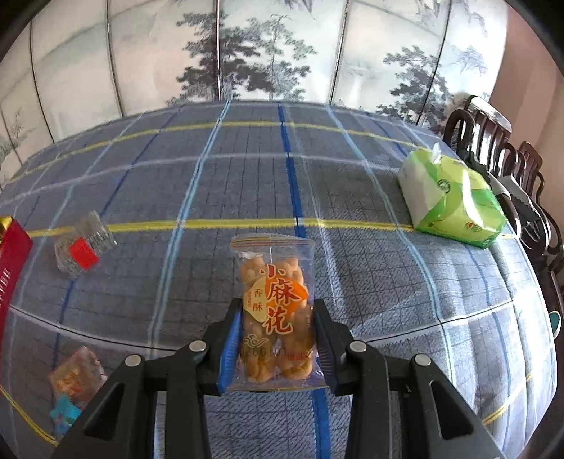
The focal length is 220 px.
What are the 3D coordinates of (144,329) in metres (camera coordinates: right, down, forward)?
(-0.095, 0.067, 0.118)

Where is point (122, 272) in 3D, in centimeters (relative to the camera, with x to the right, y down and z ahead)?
(-13.0, 3.3, 14.3)

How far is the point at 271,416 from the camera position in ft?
0.31

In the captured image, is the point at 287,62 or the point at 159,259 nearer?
the point at 159,259

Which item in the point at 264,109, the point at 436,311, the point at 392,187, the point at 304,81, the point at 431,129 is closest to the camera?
the point at 436,311

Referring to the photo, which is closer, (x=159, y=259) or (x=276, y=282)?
(x=276, y=282)

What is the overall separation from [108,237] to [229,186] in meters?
0.13

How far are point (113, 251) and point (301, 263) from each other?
164 millimetres

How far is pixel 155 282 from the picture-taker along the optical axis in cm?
14.3

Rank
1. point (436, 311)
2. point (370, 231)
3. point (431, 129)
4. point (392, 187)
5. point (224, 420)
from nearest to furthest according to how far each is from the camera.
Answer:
1. point (224, 420)
2. point (436, 311)
3. point (370, 231)
4. point (392, 187)
5. point (431, 129)

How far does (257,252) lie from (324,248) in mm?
68

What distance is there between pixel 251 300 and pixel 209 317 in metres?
0.05

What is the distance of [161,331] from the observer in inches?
4.73

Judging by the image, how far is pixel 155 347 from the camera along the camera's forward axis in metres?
0.11

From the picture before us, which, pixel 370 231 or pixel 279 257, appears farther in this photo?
pixel 370 231

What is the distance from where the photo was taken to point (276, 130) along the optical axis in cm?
31.3

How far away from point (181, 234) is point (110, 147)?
286 mm

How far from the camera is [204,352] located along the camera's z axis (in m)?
0.07

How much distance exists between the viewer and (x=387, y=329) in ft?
0.43

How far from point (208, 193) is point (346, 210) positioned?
13.5cm

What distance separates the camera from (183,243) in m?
0.17

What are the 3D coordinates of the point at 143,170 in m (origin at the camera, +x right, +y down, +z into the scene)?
(-0.174, -0.077, 0.232)

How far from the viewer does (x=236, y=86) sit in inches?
29.51
